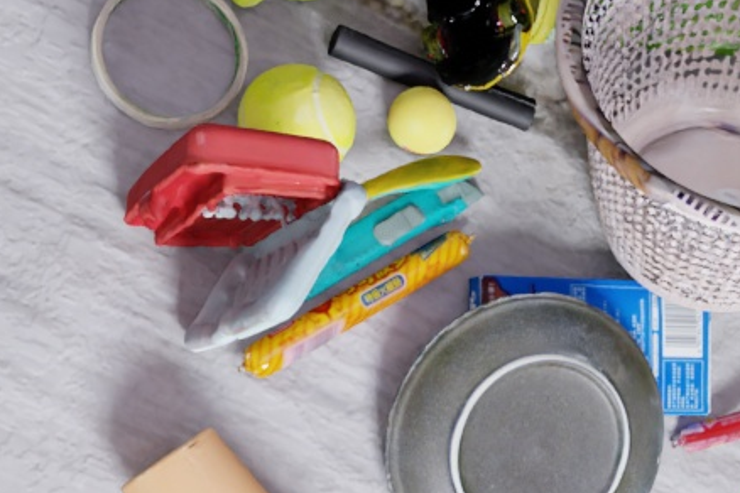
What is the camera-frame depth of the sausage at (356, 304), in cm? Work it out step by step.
Opposite edges: (243, 370), (471, 238)
Actual size across the view ≈ 15.4 cm
Apparent size = √((471 - 243)² + (370 - 238)²) = 263 px
Focal length ≈ 1550 px
Depth = focal length · actual size / apparent size = 1550 · 15.4 / 263 = 90.8 cm
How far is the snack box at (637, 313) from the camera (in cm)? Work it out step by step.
Opposite edges: (469, 279), (710, 410)
Actual size across the view ≈ 17.1 cm
Apparent size = √((710 - 469)² + (410 - 279)²) = 274 px
Depth = focal length · actual size / apparent size = 1550 · 17.1 / 274 = 96.7 cm
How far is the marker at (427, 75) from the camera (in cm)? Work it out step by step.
Opposite edges: (329, 38), (535, 118)
Actual size across the view ≈ 13.3 cm
Apparent size = √((535 - 329)² + (118 - 38)²) = 221 px
Depth = focal length · actual size / apparent size = 1550 · 13.3 / 221 = 93.3 cm
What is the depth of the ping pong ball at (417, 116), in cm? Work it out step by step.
Opposite edges: (386, 120), (457, 120)
Actual size across the view ≈ 4.2 cm
Apparent size = 457 - 386 = 71 px
Depth = focal length · actual size / apparent size = 1550 · 4.2 / 71 = 91.7 cm
